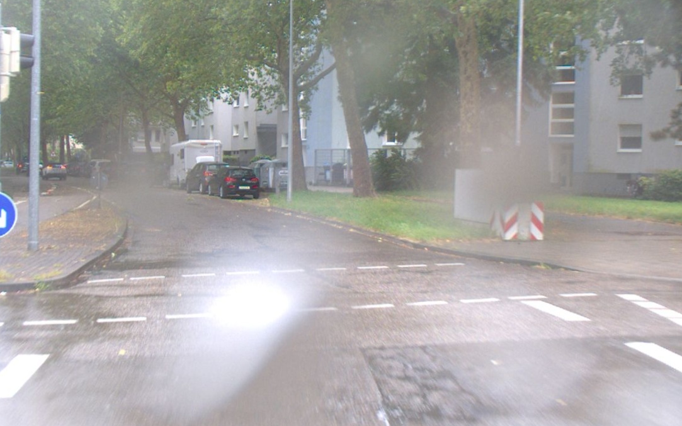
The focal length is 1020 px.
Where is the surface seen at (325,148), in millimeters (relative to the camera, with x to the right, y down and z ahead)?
(-1092, -4297, 71162)

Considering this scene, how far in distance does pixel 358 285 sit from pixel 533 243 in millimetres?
7581

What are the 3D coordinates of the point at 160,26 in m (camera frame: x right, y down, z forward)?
(-8.40, -8.24, 46.75)

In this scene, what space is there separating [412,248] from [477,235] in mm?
1948

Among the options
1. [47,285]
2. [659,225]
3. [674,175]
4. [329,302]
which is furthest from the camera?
[674,175]

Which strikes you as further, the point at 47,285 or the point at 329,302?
the point at 47,285

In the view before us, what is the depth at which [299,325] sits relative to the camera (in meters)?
10.0

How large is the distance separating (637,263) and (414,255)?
11.9 ft

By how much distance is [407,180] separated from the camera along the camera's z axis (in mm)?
48661

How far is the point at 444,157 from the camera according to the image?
168 feet

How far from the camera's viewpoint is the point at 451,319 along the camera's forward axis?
33.9ft

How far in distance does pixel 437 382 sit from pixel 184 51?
129ft

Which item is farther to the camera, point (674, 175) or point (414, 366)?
point (674, 175)

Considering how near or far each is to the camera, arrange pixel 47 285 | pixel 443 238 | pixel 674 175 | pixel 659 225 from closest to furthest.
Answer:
pixel 47 285 → pixel 443 238 → pixel 659 225 → pixel 674 175

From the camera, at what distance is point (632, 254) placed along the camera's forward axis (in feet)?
55.6

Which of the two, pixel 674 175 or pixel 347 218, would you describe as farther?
pixel 674 175

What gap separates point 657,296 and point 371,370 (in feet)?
19.4

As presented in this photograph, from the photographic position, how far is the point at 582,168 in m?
55.2

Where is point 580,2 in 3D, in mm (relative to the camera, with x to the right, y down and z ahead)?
(5379, -4497, 22734)

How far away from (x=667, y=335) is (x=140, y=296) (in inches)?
238

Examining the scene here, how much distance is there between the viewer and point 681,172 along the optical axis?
50.3m

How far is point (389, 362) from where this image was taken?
801cm

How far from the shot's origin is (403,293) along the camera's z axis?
12465 mm
